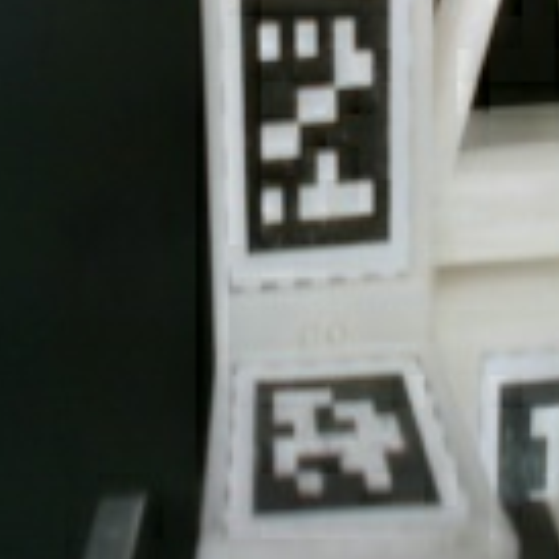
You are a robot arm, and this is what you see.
Input: Please tell me the depth of pixel 71,38 as seen from the camera. Measure in centimeters. Answer in a sentence.
Output: From where the picture was taken, pixel 71,38 is about 17.9 cm away.
Input: Along the viewing direction, how far away is pixel 197,104? Measure in centimeters. Answer in a sentence.
Output: The depth of pixel 197,104 is 18.1 cm.
Input: Please report the distance between the lens and pixel 38,222. Measure in centimeters. Answer in a sentence.
Output: The photo places pixel 38,222 at a depth of 18.6 cm.
Input: Could you work out the distance between pixel 153,475 and pixel 181,418? Measure in centimeters. Answer in a sentence.
Output: Pixel 153,475 and pixel 181,418 are 1.4 cm apart.
Input: How far is pixel 153,475 from me, looking through this camera? Measure in centimeters. Answer in a sentence.
Output: From the viewpoint of this photo, pixel 153,475 is 19.9 cm away.
Input: Quick one: depth of pixel 181,418? Measure in centimeters. Answer in a sentence.
Output: Relative to the camera, pixel 181,418 sits at a depth of 19.6 cm.
Input: From the camera, how far is pixel 91,181? Measure in centimeters. Answer in a sentence.
Output: The estimated depth of pixel 91,181 from the camera is 18.5 cm.
